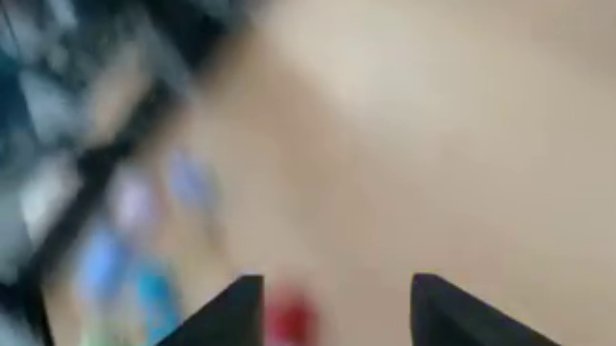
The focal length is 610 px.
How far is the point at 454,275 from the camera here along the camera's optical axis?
1.156 ft

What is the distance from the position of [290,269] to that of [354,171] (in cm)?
8.4

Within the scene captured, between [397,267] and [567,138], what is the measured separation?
0.122 m

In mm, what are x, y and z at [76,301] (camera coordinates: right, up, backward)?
(-240, -133, -621)

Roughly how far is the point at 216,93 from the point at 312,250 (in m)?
0.237

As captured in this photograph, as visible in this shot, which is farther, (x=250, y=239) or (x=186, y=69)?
(x=186, y=69)

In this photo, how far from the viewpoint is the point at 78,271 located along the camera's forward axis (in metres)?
0.642

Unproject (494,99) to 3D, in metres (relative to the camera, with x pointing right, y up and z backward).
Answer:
(0.114, 0.045, -0.385)

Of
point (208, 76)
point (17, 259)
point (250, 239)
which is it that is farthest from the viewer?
point (17, 259)

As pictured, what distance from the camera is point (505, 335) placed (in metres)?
0.080

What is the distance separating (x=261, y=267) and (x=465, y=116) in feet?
0.603

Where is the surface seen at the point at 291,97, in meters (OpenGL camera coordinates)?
(-0.014, 0.064, -0.523)

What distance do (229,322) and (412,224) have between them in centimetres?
31.3

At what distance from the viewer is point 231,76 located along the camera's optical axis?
1.970 ft

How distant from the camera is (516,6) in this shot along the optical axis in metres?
0.404

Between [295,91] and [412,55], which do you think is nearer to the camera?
[412,55]

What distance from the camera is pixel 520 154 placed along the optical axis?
0.358m

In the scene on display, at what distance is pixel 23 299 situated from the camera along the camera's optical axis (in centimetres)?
67.4

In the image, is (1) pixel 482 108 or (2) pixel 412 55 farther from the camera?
(2) pixel 412 55

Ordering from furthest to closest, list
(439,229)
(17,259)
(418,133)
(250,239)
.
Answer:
1. (17,259)
2. (250,239)
3. (418,133)
4. (439,229)

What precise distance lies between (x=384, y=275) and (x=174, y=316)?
0.207 meters

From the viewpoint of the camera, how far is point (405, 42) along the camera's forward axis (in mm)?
459

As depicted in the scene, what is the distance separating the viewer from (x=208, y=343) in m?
0.076
